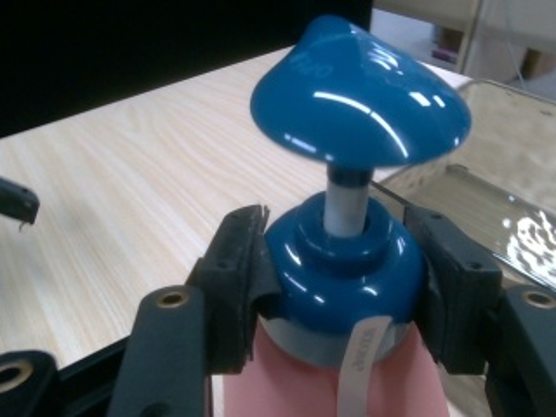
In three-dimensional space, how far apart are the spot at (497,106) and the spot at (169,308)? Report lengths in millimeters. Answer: ~280 mm
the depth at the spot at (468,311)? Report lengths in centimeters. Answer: The camera is 7.0 cm from the spot at (468,311).
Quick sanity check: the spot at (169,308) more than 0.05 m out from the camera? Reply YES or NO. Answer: YES
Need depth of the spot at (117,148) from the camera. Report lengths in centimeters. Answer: I'd estimate 36.4 cm.
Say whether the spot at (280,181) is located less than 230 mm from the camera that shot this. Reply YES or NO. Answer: NO
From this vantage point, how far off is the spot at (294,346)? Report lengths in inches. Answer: It's 3.1 in away.
